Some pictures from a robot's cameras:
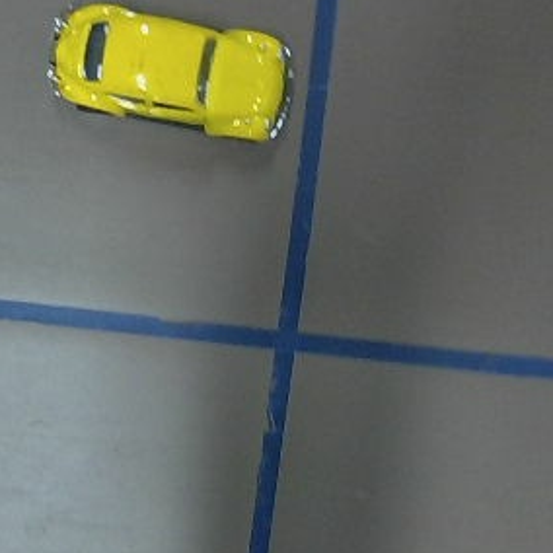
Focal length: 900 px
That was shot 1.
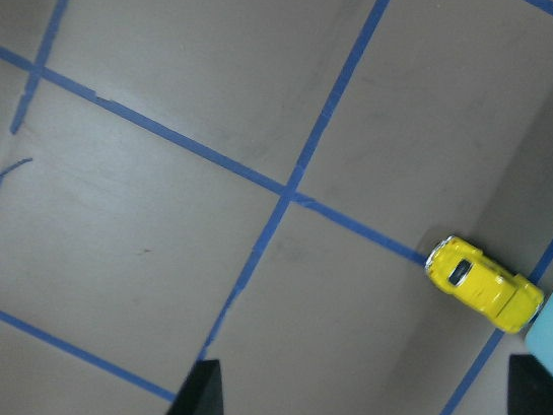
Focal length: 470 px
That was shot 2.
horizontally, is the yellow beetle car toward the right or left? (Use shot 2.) right
